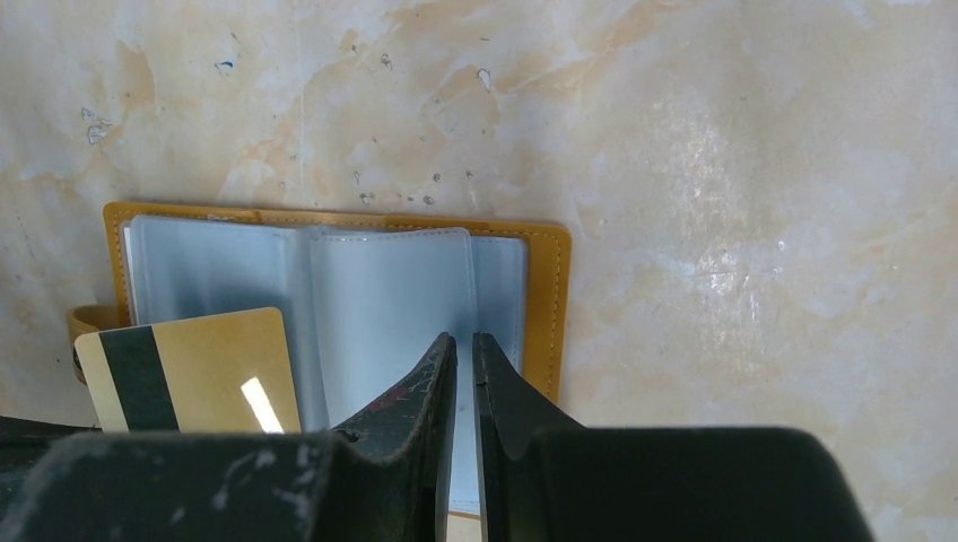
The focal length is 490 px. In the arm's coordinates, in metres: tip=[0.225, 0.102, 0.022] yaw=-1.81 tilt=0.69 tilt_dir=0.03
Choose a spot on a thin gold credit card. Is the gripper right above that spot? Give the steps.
Thin gold credit card: pixel (191, 375)
Spot straight below the gripper: (474, 329)
Error right in the picture ≈ -0.080 m
Error up in the picture ≈ -0.010 m
Picture right, in the arm's axes = (cos(yaw), sin(yaw)) = (cos(-1.81), sin(-1.81)) = (-0.237, -0.972)
Picture up, in the arm's axes = (-sin(yaw), cos(yaw)) = (0.972, -0.237)
Move = error right · picture right + error up · picture up = -0.080 · (-0.237, -0.972) + (-0.010) · (0.972, -0.237) = (0.009, 0.080) m
Goal = tip + move = (0.225, 0.102) + (0.009, 0.080) = (0.234, 0.182) m
Distance to move = √(0.009² + 0.080²) = 0.081 m
Lined up (within 0.02 m)? 0.081 ≥ 0.02, so no
